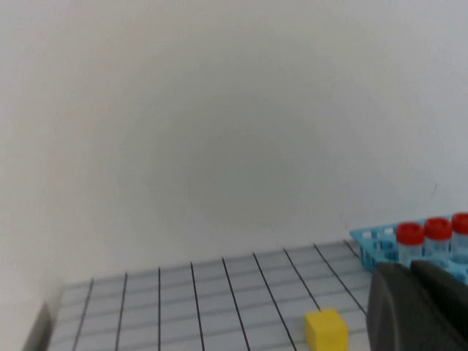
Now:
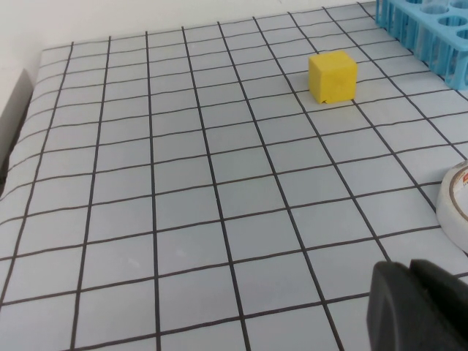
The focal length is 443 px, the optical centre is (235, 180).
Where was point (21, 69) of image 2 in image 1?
[42, 302]
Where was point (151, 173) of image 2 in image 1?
out of view
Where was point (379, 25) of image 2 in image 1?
[365, 268]
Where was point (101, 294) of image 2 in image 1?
out of view
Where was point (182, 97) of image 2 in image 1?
[189, 347]
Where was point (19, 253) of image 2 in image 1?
out of view
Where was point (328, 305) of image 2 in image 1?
out of view
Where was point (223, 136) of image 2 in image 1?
out of view
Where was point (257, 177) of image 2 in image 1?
out of view
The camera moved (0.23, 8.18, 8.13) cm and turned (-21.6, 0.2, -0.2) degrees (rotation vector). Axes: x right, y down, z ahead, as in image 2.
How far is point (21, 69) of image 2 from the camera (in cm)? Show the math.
In image 1: (42, 302)
Lens distortion: small
Without the rotation = (42, 302) rotated by (21.6, -0.2, 0.2) degrees = (46, 131)
Shift in y = 131 - 69 = 62 px
Pixels from centre = 131 - 180 = -49 px
Depth = (focal length * move down - pixels from centre * move ahead) / shift = (443 * 8.18 - (-49) * 8.13) / 62 = (3623.74 - (-398.37)) / 62 = 4022.11 / 62 = 64.9 cm
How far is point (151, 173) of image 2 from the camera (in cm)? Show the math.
In image 1: out of view, so can't triangulate
Depth ~ 39.3 cm
